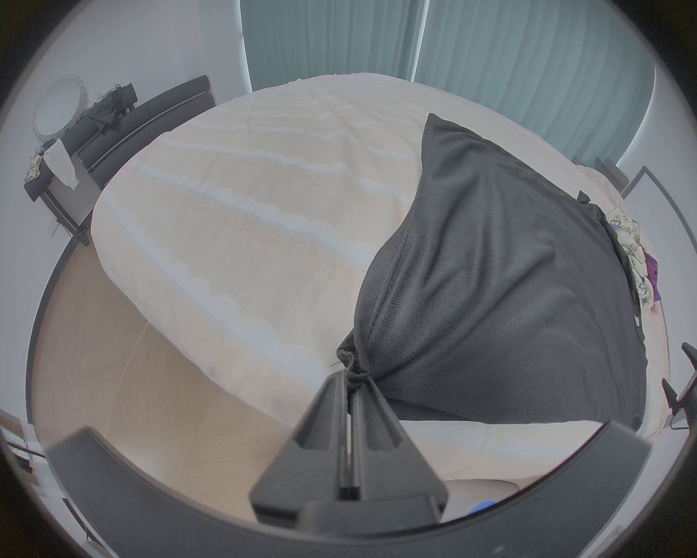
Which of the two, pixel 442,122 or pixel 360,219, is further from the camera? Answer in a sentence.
It would be pixel 442,122.
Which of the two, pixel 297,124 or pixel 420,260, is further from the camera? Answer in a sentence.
It would be pixel 297,124.
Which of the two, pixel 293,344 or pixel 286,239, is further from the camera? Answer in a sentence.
It would be pixel 286,239.
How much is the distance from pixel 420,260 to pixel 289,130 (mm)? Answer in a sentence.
It comes to 264 mm.
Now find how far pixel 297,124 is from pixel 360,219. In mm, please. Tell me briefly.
Best guess: 231 mm.
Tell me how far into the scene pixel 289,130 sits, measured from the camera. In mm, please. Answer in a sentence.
The camera is 221 mm from pixel 289,130.
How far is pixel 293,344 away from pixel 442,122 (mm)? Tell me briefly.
Somewhere around 398 mm.
